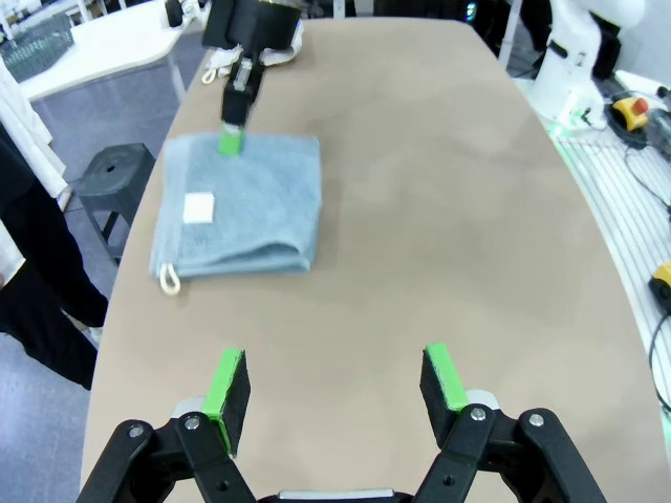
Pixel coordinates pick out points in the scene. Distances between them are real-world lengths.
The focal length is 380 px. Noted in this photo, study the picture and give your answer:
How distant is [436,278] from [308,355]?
151 millimetres

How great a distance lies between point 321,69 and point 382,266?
423mm

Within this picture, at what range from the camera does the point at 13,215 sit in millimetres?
596

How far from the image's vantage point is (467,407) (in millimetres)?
97

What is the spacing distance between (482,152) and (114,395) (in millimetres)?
537

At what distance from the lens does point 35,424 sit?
3.527 ft

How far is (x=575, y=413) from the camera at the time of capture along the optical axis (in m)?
0.29

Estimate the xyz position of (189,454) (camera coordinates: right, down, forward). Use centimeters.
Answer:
(-3.5, 4.7, 7.9)

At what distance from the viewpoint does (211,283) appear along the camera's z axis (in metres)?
0.38

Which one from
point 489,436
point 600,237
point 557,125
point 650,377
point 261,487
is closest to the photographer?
point 489,436

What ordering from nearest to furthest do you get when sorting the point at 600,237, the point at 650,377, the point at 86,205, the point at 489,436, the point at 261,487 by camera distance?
the point at 489,436
the point at 261,487
the point at 650,377
the point at 600,237
the point at 86,205

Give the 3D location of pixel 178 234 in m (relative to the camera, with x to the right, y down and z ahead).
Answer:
(-0.169, -0.026, 0.388)

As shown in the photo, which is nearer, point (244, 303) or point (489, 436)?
point (489, 436)

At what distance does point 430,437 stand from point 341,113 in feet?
1.48

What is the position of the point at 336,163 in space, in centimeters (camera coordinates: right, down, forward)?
(0.2, -12.1, 47.8)

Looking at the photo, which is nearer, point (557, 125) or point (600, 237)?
point (600, 237)

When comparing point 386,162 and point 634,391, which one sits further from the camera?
point 386,162

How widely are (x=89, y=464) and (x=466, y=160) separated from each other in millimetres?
568

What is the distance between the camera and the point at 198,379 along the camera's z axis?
1.071 ft

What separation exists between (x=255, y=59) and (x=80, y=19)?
3.70m

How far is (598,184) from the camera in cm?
64.4

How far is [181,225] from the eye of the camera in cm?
38.9

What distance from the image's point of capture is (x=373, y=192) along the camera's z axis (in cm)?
44.8
